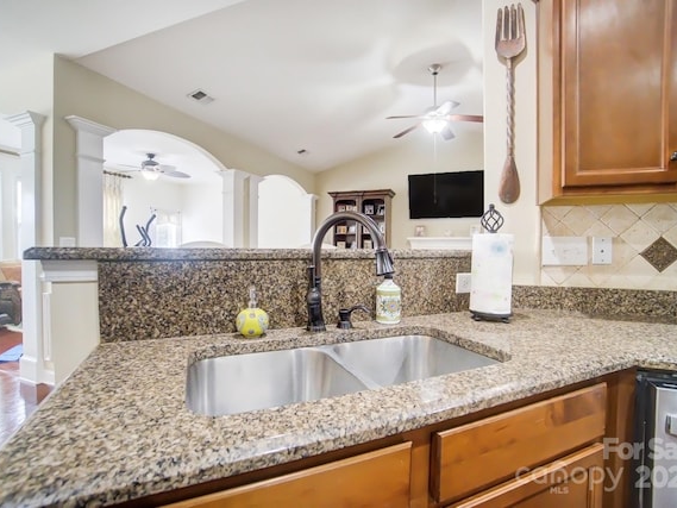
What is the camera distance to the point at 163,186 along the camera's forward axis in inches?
304

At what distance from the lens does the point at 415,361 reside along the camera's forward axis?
1061 millimetres

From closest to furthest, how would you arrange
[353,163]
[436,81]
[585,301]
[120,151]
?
[585,301], [436,81], [120,151], [353,163]

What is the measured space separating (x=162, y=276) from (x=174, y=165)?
606cm

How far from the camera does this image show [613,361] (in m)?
0.75

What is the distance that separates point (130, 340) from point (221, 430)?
0.58 m

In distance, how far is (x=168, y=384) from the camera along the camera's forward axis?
616 millimetres

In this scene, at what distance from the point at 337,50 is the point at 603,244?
2881 mm

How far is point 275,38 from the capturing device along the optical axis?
9.36 feet

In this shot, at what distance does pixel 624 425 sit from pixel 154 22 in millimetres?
3189

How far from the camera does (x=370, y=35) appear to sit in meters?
3.02

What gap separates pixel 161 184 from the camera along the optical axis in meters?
7.67

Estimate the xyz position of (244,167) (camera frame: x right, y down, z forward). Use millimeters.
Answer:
(-1331, -1235, 4663)

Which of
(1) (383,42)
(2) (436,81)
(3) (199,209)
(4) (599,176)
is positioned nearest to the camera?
(4) (599,176)

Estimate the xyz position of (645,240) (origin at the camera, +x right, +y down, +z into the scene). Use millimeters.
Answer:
(1190, -50, 1236)

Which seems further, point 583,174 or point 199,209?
point 199,209

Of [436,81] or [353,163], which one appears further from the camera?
[353,163]

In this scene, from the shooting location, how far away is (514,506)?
2.02 ft

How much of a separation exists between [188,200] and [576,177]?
8.34 m

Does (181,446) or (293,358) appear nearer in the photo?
(181,446)

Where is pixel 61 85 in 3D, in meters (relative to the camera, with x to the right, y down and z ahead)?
(-2.16, -1.32, 2.59)

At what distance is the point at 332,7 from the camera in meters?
2.64

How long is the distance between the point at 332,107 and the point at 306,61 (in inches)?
40.6
